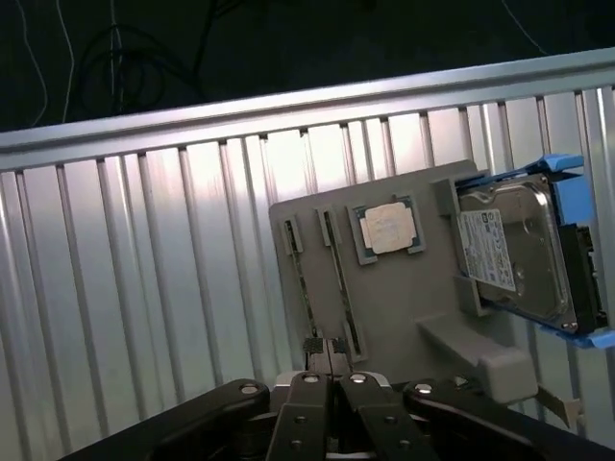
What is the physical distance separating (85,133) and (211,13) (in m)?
0.968

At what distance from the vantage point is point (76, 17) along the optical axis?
1.203 meters

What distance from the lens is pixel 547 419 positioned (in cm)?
38.1

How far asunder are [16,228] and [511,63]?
0.510 m

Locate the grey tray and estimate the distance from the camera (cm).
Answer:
(407,306), 36.3 cm

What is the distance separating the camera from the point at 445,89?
14.62 inches

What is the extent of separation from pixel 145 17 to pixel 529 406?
140.1cm

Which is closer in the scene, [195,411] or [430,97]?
[195,411]

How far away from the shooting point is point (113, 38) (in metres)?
1.198

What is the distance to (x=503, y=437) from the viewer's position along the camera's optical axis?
0.081 metres

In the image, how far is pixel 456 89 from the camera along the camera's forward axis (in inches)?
14.65

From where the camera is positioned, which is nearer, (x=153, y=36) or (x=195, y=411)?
(x=195, y=411)

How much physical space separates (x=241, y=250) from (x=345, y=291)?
107 millimetres

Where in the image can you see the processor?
[386, 231]

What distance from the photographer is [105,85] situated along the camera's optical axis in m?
1.202

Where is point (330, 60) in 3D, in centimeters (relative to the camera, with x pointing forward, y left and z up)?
(119.5, -7.5, 55.3)

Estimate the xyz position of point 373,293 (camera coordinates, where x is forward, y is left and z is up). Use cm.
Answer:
(36.1, -6.4, -5.5)

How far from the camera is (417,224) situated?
351 millimetres

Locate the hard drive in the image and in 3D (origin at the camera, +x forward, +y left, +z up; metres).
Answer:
(508, 251), at (0.268, -0.144, -0.011)

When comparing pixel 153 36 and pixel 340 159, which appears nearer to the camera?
pixel 340 159
